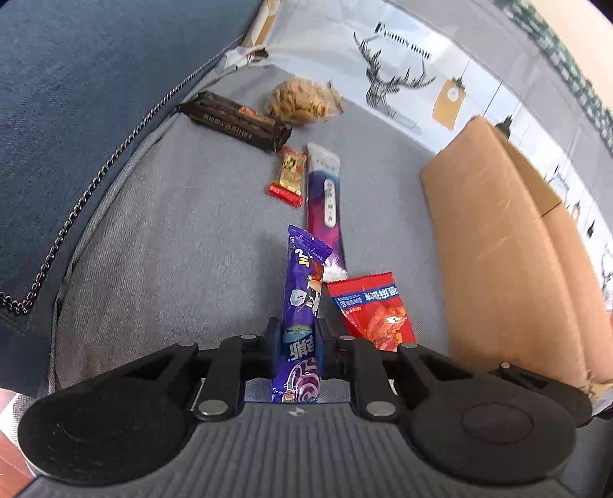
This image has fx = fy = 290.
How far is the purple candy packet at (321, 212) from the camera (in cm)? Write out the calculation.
True size ~ 2.9 cm
Endpoints: (307, 213), (339, 211)
Size in pixels = sqrt((339 - 307)**2 + (213 - 211)**2) = 32 px
Distance from the camera = focal length * true size / size in pixels = 290 * 2.9 / 32 = 26.3 cm
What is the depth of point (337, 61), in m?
0.435
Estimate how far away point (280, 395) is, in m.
0.124
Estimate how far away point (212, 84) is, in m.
0.290
